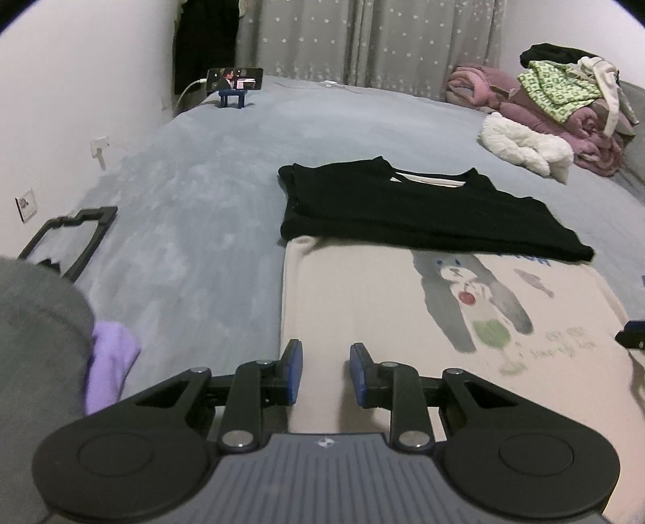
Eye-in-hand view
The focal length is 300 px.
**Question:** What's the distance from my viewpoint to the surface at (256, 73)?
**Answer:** Maybe 0.698 metres.

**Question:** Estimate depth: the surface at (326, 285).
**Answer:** 0.213 metres or so.

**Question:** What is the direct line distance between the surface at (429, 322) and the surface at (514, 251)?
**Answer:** I'd say 0.162 metres.

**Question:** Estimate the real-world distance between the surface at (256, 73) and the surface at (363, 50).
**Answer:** Approximately 1.714 metres.

